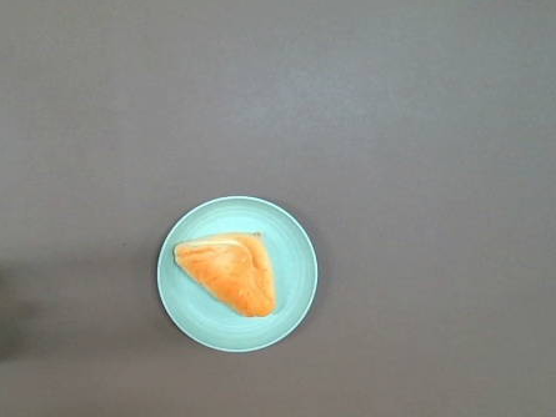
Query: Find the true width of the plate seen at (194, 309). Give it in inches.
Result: 7.9in
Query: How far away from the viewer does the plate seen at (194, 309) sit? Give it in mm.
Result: Its depth is about 623mm.
